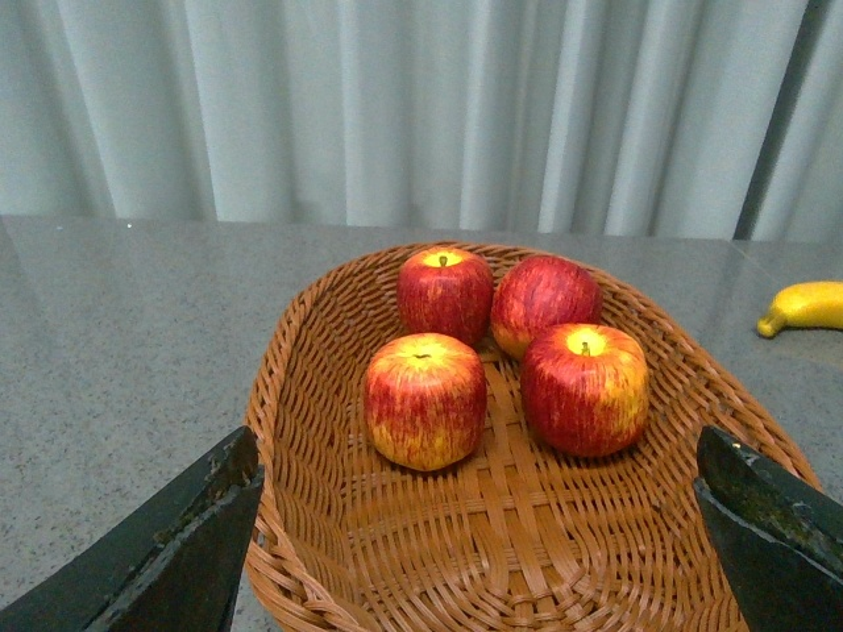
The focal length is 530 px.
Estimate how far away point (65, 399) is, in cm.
34.8
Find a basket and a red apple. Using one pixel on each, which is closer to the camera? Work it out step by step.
Basket: pixel (524, 536), depth ≈ 24.8 cm
Red apple: pixel (445, 283), depth ≈ 33.8 cm
Compare the depths: 24.8 < 33.8
Answer: basket
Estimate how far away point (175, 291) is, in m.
0.488
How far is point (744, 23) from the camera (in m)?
0.547
